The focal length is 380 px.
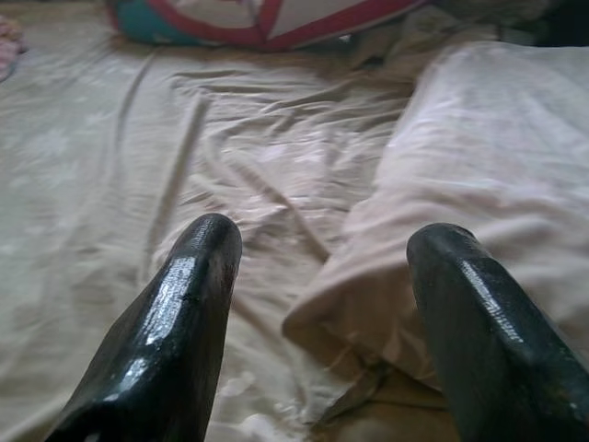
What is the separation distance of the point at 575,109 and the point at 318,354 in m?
0.382

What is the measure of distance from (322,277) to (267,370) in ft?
0.287

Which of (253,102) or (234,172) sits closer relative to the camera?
(234,172)

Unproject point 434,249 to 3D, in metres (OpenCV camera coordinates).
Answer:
(0.033, 0.007, 0.089)

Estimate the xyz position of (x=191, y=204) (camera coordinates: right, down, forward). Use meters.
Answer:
(-0.132, -0.017, 0.462)

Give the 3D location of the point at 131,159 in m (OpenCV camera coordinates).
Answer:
(-0.245, -0.087, 0.544)

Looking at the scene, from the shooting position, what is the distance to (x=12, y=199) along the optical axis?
1.582 ft

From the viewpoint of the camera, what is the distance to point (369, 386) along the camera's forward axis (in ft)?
0.908

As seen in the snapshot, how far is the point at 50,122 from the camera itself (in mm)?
637

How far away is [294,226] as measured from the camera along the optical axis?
0.419m

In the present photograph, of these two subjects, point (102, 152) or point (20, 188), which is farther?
point (102, 152)

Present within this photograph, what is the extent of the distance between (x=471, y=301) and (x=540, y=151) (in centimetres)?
35.4

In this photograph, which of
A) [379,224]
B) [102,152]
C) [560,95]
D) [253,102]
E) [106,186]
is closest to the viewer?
[379,224]

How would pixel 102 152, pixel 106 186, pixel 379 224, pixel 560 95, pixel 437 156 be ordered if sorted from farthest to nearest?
pixel 102 152, pixel 106 186, pixel 560 95, pixel 437 156, pixel 379 224

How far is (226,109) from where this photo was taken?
0.654 metres

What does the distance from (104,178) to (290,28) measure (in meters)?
0.499

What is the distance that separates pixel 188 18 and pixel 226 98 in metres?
0.296

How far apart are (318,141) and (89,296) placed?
0.373m

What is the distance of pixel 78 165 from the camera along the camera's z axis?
21.10 inches

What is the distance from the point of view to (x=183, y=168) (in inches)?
20.64

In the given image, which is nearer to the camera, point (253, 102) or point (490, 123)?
point (490, 123)

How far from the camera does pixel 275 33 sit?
2.598ft

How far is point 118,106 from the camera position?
67.2 cm
